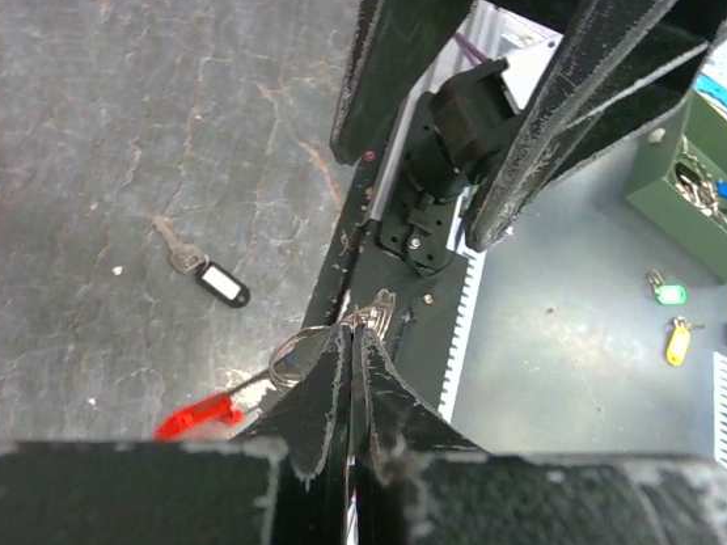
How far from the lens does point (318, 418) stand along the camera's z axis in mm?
84

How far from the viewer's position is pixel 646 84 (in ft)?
0.491

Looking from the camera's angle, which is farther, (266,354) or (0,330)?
(266,354)

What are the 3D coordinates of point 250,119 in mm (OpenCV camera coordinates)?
(-105, -142, 521)

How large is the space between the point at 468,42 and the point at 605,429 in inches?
18.04

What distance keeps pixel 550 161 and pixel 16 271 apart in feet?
1.281

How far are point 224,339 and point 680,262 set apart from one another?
22.69 inches

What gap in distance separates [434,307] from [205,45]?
32.7 cm

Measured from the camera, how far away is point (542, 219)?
0.635m

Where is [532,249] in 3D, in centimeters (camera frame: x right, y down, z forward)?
(18.3, -2.5, 61.4)

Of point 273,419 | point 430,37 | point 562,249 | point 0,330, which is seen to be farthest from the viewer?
point 562,249

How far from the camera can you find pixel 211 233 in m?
0.471

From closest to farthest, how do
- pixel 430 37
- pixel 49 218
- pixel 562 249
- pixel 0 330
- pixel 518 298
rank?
1. pixel 430 37
2. pixel 0 330
3. pixel 49 218
4. pixel 518 298
5. pixel 562 249

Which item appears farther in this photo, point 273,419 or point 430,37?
point 430,37

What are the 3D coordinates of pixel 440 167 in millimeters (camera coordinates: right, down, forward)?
(71, -98, 524)

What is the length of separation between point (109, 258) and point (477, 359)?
1.099ft

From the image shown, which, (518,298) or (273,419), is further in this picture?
(518,298)

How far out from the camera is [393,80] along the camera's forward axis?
6.76 inches

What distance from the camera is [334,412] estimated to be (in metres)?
0.088

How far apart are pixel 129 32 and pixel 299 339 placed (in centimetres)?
31.3

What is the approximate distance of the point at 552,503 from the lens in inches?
1.23

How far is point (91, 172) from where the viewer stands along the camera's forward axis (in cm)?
44.5

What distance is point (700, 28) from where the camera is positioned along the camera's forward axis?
145 millimetres
